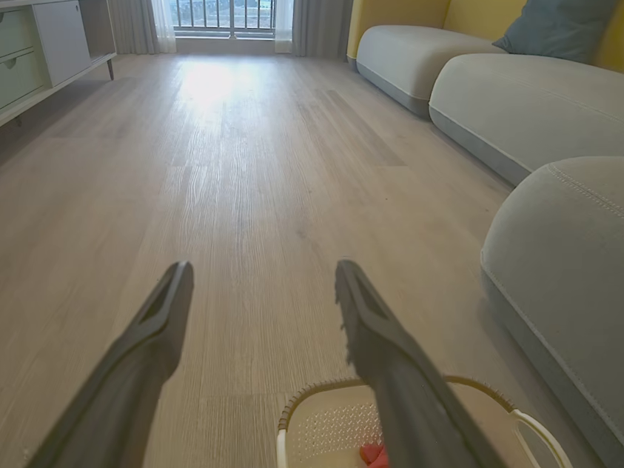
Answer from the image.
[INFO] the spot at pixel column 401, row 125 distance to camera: 183 centimeters
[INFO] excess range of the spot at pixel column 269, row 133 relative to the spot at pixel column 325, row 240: 64 centimeters
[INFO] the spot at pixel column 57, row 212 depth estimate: 99 centimeters
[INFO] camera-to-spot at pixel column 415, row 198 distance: 122 centimeters
